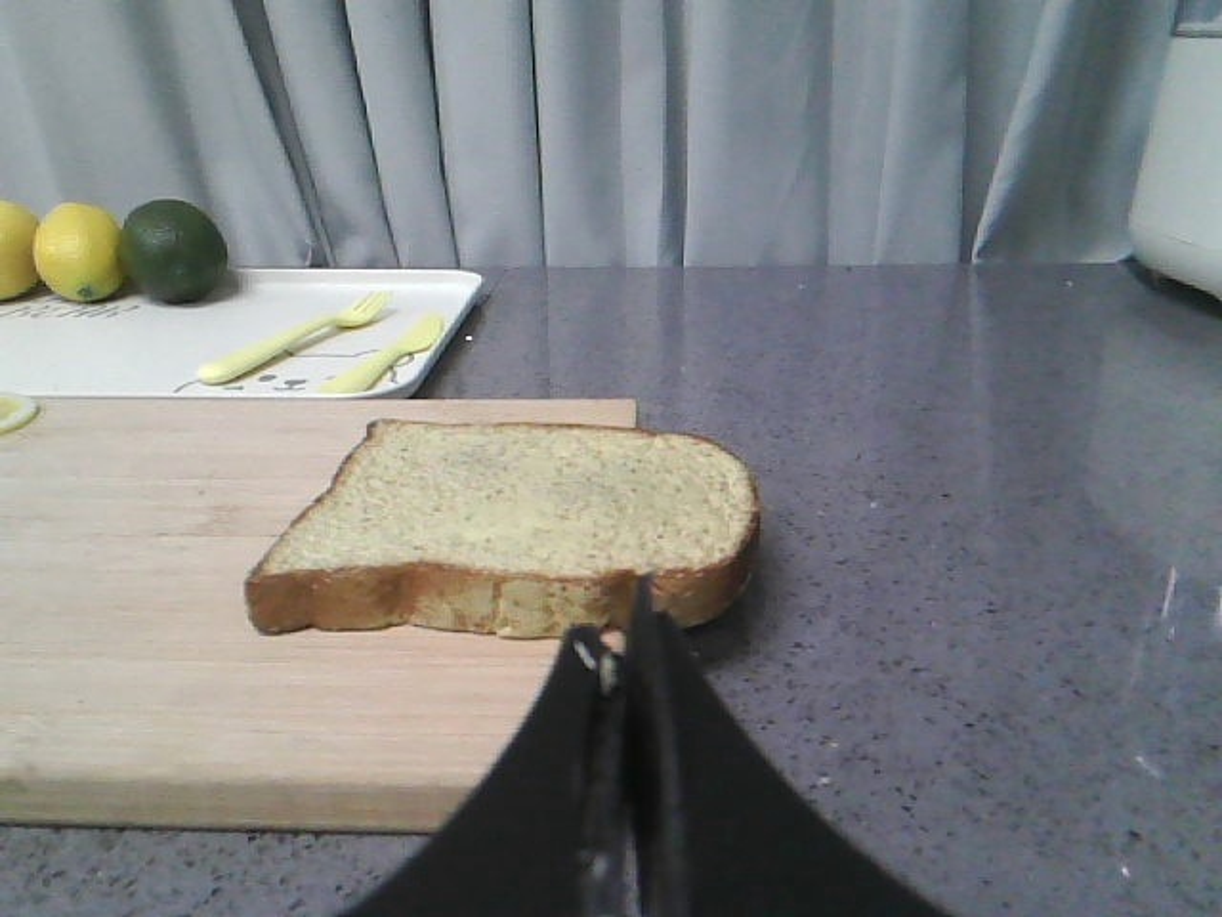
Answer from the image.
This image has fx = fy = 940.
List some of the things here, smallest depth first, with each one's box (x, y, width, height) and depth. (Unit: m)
wooden cutting board: [0, 399, 636, 432]; 0.244 m
bread slice: [244, 420, 514, 218]; 0.281 m
yellow plastic fork: [197, 290, 194, 94]; 0.512 m
yellow plastic fork: [319, 313, 126, 81]; 0.561 m
white tray: [0, 269, 481, 128]; 0.565 m
yellow lemon: [34, 203, 90, 99]; 0.637 m

